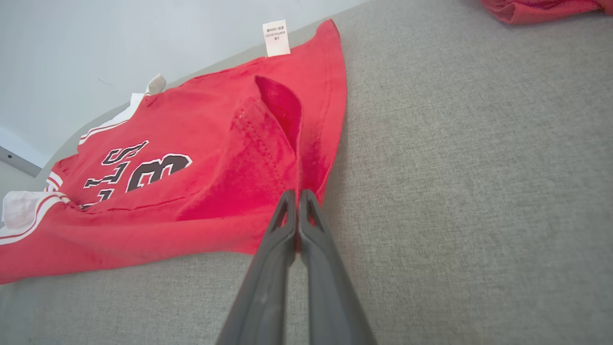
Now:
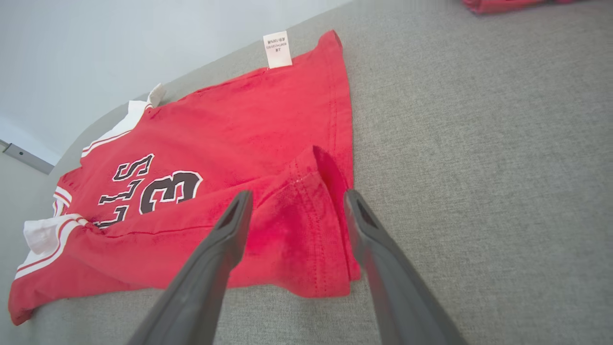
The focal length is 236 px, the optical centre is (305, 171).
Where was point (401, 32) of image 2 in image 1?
[415, 43]
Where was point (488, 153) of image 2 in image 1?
[537, 209]
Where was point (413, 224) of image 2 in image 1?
[440, 305]
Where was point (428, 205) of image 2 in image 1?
[460, 279]
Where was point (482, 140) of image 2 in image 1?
[528, 190]
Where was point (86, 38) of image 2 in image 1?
[74, 39]
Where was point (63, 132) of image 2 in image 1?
[53, 135]
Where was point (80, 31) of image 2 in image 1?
[68, 31]
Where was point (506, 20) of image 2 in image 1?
[543, 33]
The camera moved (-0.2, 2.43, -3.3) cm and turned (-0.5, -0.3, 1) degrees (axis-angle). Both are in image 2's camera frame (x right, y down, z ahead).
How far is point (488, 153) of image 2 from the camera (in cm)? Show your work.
In image 1: (537, 209)
Lens distortion: too large to triangulate
Depth ≈ 13.1 cm
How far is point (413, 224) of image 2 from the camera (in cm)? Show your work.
In image 1: (440, 305)
Lens distortion: small
Corrected for the turn = (440, 305) rotated by (0.5, 0.3, -1) degrees = (443, 300)
Shift in y = 300 − 224 = 76 px
Pixels from centre = 300 − 171 = 129 px
Depth = (focal length × move down − pixels from centre × move ahead) ÷ shift = (236 × 2.43 − 129 × (-3.3)) ÷ 76 = (573.48 − (-425.7)) ÷ 76 = 999.18 ÷ 76 = 13.1 cm
